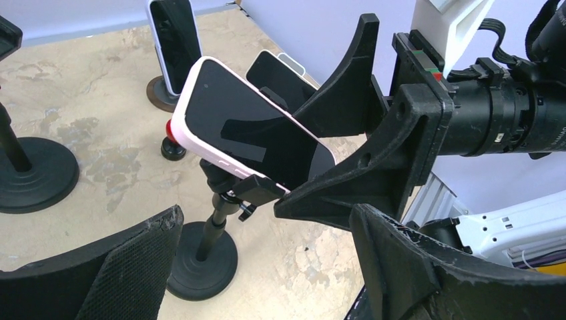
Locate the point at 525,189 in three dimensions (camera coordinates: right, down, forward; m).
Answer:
(0.542, 0.061, 0.645)

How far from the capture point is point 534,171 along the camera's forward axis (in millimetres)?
616

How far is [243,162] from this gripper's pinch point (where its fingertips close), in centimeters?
4.4

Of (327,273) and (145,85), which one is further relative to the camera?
(145,85)

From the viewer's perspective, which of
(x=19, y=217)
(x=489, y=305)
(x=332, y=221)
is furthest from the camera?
(x=19, y=217)

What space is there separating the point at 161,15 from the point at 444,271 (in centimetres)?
49.6

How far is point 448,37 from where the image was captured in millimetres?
144

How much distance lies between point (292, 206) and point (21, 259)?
0.367 meters

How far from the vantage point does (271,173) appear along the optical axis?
0.195 meters

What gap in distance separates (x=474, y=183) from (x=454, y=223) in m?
0.332

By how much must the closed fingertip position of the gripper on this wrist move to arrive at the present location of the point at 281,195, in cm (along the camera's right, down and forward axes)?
(0.4, -0.3, 4.6)

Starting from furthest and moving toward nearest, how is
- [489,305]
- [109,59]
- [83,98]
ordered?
[109,59], [83,98], [489,305]

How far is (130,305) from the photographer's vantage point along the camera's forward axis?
0.320 ft

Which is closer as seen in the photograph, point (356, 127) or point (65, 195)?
point (356, 127)

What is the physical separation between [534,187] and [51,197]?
89.9 centimetres

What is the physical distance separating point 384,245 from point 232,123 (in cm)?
11.6

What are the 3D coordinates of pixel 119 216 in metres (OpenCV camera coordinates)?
(-0.241, 0.077, 0.409)

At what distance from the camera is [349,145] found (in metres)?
0.697

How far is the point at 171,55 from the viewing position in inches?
18.32

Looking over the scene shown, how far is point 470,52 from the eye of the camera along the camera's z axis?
1.889 ft

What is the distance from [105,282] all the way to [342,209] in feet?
0.450

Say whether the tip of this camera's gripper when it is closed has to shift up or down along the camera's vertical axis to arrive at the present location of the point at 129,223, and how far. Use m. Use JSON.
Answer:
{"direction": "down", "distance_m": 0.062}

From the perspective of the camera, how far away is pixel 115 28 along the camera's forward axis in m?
0.591

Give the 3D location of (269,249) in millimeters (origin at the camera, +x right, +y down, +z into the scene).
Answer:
(-29, 143, 477)

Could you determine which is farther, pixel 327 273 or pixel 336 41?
pixel 336 41

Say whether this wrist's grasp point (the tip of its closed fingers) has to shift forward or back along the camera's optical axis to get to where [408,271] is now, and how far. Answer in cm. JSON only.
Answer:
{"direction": "back", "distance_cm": 5.6}

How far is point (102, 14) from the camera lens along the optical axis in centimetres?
57.0
